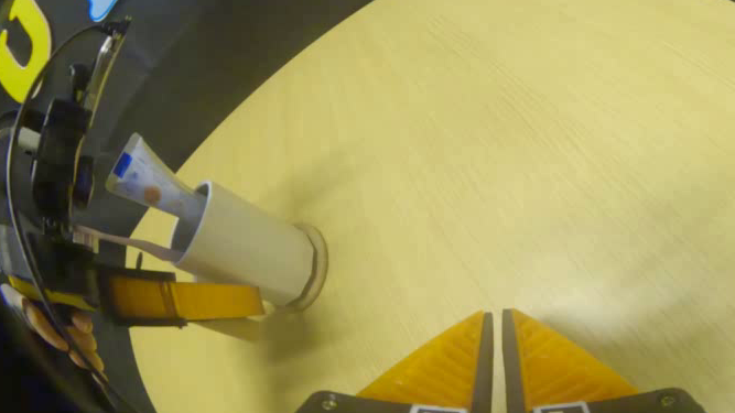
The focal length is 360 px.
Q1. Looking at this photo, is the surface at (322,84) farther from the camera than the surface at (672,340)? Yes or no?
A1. yes

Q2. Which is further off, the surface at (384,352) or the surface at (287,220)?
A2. the surface at (287,220)

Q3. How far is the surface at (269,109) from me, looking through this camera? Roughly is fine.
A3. 55 centimetres

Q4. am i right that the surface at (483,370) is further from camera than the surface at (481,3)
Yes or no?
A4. no

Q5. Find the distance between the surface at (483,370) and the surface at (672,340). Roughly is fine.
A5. 13 centimetres

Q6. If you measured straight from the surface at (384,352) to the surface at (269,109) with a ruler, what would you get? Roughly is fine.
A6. 45 centimetres

